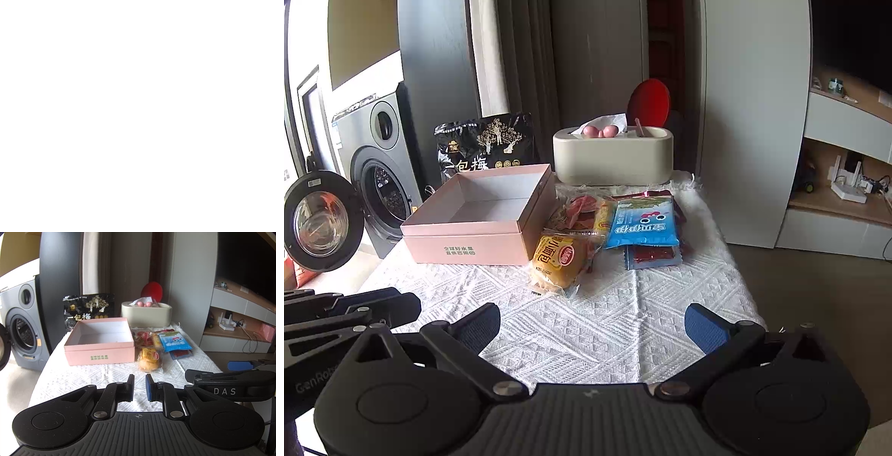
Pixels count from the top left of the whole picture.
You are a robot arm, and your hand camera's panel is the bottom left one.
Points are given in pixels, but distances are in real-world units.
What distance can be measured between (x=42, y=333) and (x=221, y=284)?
174.7cm

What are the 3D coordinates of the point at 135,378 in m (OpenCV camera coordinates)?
(-0.006, 0.084, 0.324)

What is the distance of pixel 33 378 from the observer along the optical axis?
2.908 feet

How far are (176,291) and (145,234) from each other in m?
0.580

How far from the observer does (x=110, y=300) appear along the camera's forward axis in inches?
20.84

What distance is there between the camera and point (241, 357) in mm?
1336

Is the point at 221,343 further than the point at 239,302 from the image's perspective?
Yes

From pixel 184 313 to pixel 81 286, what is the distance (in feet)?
3.099

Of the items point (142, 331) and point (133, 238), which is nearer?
point (142, 331)

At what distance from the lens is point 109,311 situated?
0.544 meters

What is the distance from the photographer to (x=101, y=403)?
70 millimetres

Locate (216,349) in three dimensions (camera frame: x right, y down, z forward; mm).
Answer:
(967, 45, 1391)

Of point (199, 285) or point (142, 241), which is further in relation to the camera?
point (199, 285)

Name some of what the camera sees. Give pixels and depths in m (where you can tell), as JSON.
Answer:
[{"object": "beige tissue box", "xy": [147, 314], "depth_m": 0.566}, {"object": "yellow bread pack", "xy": [149, 359], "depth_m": 0.335}, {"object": "empty pink box", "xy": [101, 342]}, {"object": "black snack bag", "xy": [90, 309], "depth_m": 0.526}, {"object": "washing machine", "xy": [21, 328]}, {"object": "blue pack", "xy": [174, 341], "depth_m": 0.430}]

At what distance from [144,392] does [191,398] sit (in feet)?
0.725

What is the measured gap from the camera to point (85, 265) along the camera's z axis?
508mm

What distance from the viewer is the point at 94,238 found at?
0.425 m

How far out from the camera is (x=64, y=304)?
1.596ft
